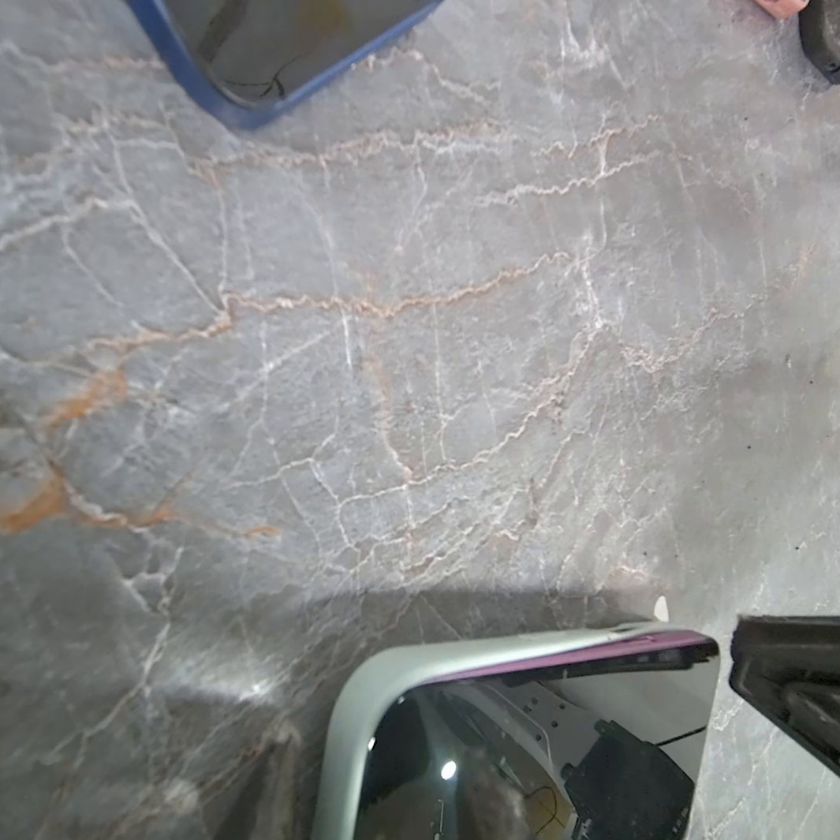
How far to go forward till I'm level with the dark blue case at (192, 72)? about 40 mm
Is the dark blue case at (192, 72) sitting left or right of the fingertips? left
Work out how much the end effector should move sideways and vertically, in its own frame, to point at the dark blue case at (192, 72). left by 27 mm / up by 102 mm
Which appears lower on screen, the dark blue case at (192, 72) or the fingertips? the fingertips
